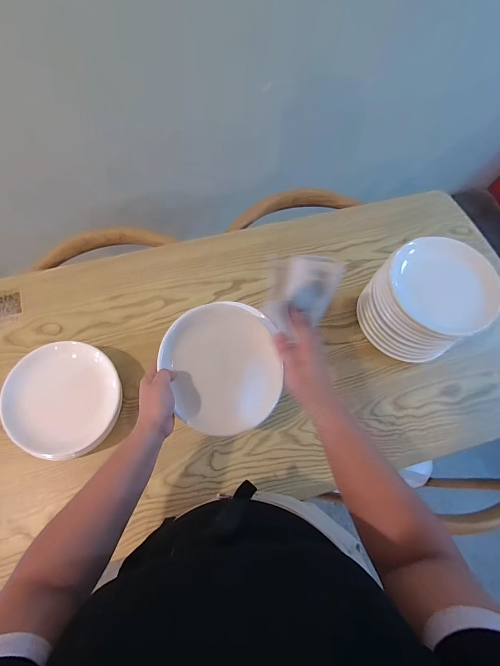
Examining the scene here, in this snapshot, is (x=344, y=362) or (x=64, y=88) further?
(x=64, y=88)

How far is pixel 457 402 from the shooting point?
2.144ft

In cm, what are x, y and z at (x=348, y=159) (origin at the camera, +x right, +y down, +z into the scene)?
(65.9, -117.5, 238.4)

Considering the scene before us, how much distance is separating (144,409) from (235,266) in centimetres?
40.9

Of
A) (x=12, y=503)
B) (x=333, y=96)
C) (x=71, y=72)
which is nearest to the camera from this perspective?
(x=12, y=503)

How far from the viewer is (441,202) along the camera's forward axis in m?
0.858

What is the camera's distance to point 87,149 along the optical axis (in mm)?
1165

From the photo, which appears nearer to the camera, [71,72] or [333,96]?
[71,72]

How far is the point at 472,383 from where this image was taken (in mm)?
659

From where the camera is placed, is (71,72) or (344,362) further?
(71,72)

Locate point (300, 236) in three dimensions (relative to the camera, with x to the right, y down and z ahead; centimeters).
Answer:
(11.0, -21.6, 76.7)

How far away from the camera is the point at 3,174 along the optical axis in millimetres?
1050

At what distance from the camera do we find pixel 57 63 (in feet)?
3.345

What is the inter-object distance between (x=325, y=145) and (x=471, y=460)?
201.5cm

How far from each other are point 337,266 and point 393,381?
12.39 inches

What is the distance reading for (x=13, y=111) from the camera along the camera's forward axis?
99.0 cm

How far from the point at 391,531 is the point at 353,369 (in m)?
0.364

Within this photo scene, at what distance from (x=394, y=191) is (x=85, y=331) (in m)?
2.339

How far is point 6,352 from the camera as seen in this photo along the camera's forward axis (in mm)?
562

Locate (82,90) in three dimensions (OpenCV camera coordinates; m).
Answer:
(-0.565, -0.797, 1.082)

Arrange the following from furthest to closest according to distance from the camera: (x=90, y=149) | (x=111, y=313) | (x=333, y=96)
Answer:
(x=333, y=96) → (x=90, y=149) → (x=111, y=313)

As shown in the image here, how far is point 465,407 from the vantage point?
0.651 meters

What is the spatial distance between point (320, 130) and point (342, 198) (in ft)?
5.616
